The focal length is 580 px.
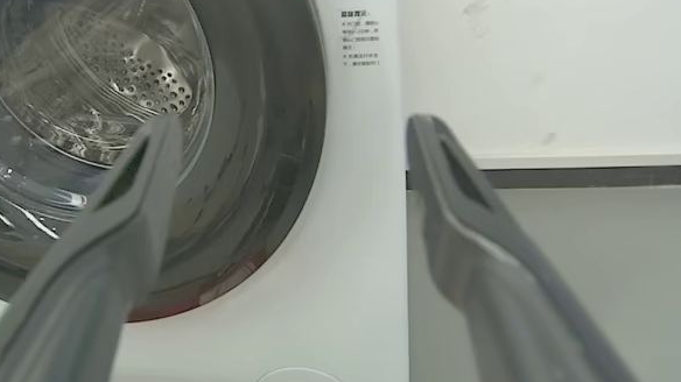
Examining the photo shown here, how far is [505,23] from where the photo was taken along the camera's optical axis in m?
1.029

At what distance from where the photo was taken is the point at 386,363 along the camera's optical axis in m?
0.625

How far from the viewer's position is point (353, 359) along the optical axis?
0.624m

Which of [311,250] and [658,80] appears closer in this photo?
[311,250]

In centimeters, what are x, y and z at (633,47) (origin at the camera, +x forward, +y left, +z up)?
(103.4, -51.5, 25.6)

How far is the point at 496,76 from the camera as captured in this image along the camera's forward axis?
42.43 inches

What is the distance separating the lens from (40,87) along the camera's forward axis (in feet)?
1.739

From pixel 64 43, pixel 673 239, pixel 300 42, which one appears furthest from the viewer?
pixel 673 239

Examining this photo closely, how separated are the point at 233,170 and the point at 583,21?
0.796 meters

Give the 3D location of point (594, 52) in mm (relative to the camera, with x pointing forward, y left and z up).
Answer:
(1044, -451, 249)

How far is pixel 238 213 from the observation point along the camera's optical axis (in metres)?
0.491

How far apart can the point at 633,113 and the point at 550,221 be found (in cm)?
25.5

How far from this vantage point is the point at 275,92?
0.434 meters

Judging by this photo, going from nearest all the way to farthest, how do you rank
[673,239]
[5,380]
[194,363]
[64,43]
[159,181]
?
[5,380] → [159,181] → [64,43] → [194,363] → [673,239]

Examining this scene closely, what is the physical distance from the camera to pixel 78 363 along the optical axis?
0.229 feet

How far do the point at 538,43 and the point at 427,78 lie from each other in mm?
204

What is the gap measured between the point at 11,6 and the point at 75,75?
0.085 metres

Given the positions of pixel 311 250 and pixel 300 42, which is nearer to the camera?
pixel 300 42

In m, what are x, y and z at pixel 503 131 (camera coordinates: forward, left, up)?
(1.132, -0.308, 0.119)

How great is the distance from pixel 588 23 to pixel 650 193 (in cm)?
35.5

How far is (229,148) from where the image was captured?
1.564ft

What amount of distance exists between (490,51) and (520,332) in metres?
1.049

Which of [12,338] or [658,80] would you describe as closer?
[12,338]
